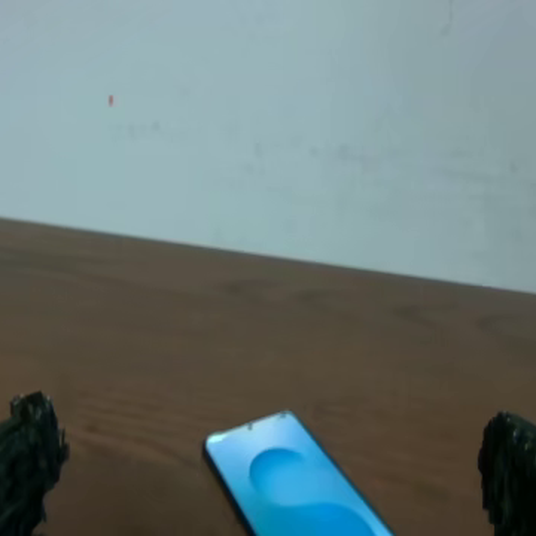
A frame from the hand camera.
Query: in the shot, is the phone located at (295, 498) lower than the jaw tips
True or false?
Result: true
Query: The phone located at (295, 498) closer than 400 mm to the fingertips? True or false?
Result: true
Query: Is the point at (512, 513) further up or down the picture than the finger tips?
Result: down
